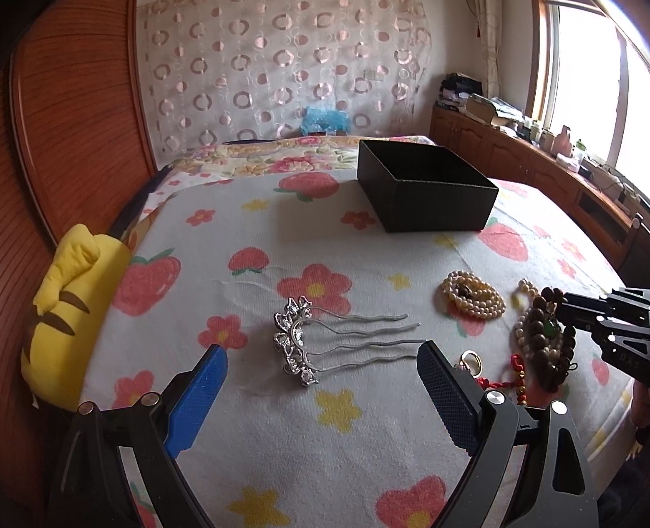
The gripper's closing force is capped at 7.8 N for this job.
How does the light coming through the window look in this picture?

The window is very bright and washed out to white.

How far is pixel (162,207) away from the silver hair comb near (298,334) (mm)? No need to be exact. Answer in JSON.

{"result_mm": 275}

What is the distance between the camera and pixel (172,154) (mm)? No need to be exact. Answer in JSON.

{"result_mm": 1758}

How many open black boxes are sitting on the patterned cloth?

There is one open black box on the cloth.

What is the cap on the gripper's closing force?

The closing force is capped at 7.8 N.

Would you say the silver hair comb near (298,334) is behind pixel (379,484), depth-wise, from the camera's view? Answer in JSON.

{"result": true}

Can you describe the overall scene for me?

A bedroom-like space is seen from behind black gripper jaws, with a surface covered in a white cloth printed with strawberries and flowers. Jewelry, beads and an open box are laid out on the cloth. A wooden panel stands on the left, and a cluttered wooden cabinet runs beneath a window on the right.

